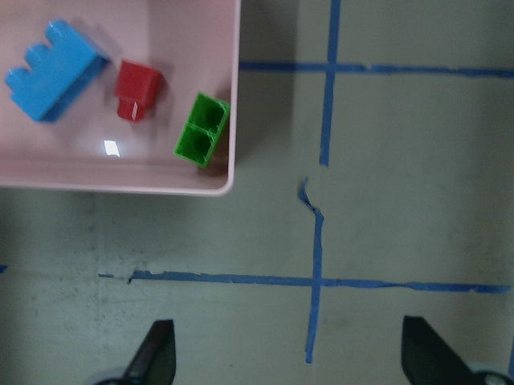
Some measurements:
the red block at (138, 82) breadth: 3.9 cm
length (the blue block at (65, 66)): 9.4 cm
